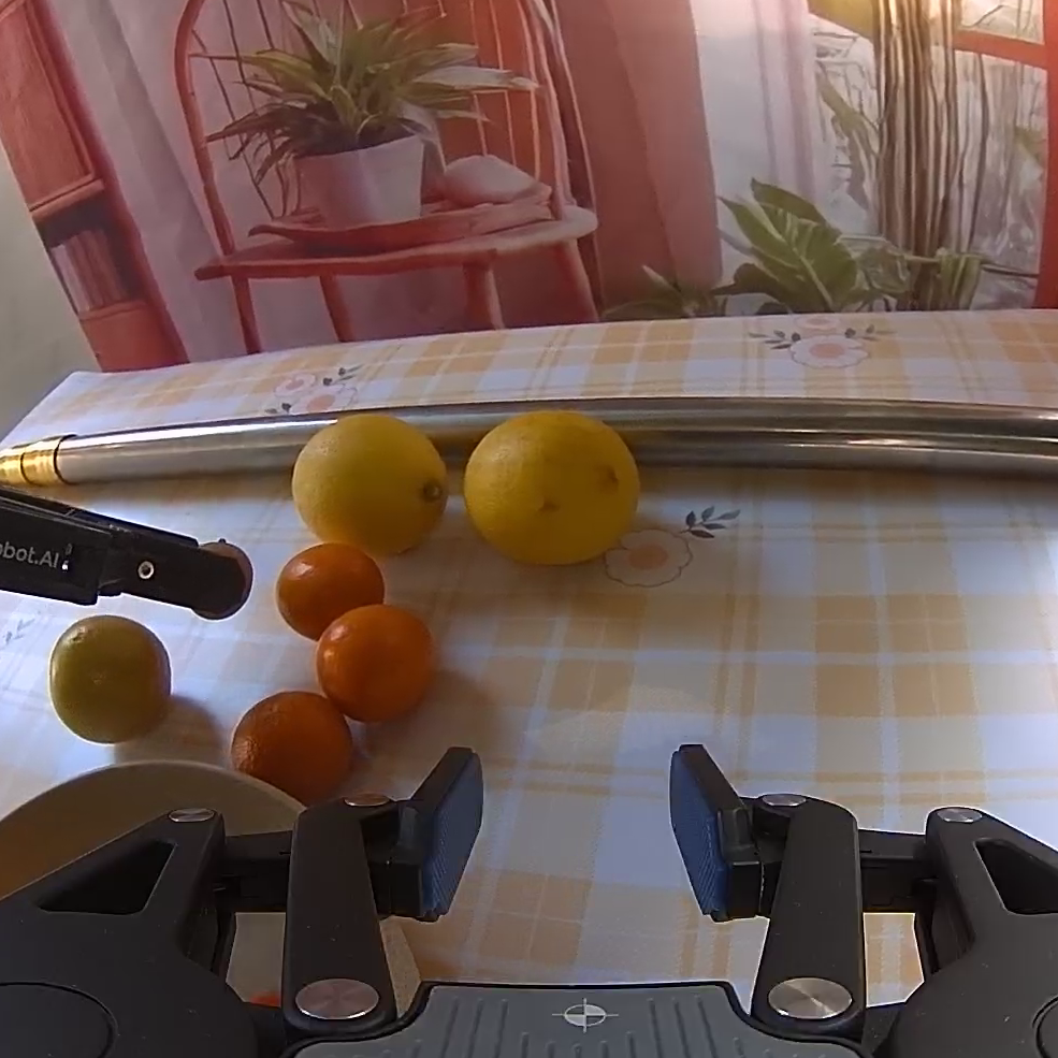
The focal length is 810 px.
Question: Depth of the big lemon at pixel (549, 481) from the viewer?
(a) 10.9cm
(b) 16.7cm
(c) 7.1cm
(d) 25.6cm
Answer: d

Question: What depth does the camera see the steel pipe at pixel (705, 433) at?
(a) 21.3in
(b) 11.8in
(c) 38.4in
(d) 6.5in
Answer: b

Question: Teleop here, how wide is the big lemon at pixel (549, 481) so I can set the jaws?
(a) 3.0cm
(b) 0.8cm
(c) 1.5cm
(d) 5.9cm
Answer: d

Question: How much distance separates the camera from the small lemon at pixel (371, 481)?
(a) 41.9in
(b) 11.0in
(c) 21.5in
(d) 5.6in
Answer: b

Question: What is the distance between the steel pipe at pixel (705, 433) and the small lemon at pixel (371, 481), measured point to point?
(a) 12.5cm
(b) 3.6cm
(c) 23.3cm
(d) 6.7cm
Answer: a

